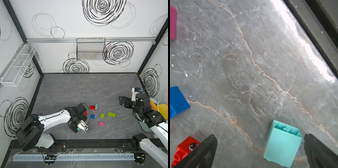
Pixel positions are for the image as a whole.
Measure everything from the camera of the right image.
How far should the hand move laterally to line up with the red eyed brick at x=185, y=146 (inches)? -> About 3.9 inches to the left, I think.
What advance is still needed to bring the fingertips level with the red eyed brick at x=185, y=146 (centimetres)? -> I'd say 1.4 centimetres.
